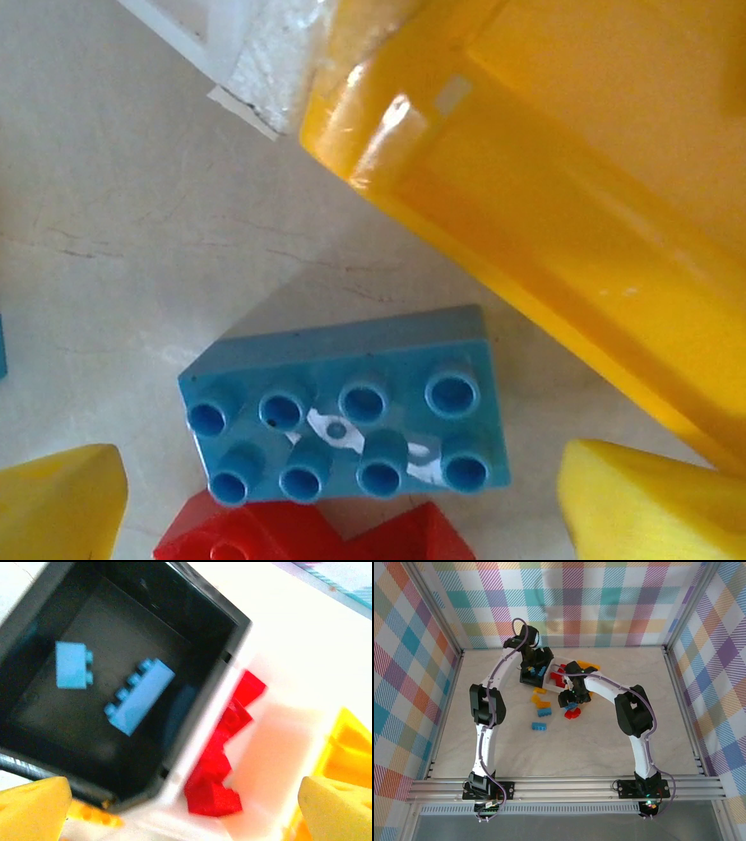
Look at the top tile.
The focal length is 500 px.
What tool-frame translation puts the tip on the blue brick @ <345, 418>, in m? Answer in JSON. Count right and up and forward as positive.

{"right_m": 0.001, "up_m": 0.005, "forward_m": 0.008}

